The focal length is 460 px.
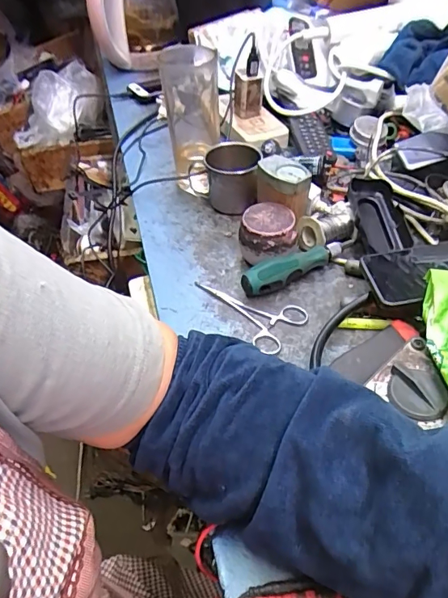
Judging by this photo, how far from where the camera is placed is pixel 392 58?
63.8 centimetres

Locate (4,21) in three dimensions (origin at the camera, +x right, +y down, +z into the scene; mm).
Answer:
(-737, -929, 1746)

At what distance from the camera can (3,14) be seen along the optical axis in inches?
67.33

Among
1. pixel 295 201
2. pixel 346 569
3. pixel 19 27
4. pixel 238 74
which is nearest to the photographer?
pixel 346 569

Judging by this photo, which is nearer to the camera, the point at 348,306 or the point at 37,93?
the point at 348,306

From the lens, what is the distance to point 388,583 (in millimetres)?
197

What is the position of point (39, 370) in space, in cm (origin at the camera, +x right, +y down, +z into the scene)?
(-9.0, 3.6, 23.0)

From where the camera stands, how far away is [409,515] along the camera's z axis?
0.19 m

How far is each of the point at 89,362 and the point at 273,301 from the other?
0.876ft

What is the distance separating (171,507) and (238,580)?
0.91m

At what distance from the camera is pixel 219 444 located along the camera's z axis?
26.9 cm

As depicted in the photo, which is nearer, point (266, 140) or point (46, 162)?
point (266, 140)

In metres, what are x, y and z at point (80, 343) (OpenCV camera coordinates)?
(-0.073, 0.024, 0.242)

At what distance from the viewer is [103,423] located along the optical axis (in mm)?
271

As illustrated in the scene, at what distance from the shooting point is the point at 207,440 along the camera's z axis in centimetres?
27.4

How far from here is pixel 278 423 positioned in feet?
0.85

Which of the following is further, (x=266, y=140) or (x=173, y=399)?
(x=266, y=140)

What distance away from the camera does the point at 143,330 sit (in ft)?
0.93

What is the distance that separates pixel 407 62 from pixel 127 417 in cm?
61.7

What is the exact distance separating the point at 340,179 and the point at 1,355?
1.697ft

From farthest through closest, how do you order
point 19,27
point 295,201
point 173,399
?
1. point 19,27
2. point 295,201
3. point 173,399

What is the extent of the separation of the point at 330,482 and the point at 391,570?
0.05 meters

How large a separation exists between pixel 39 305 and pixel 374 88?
0.60 meters
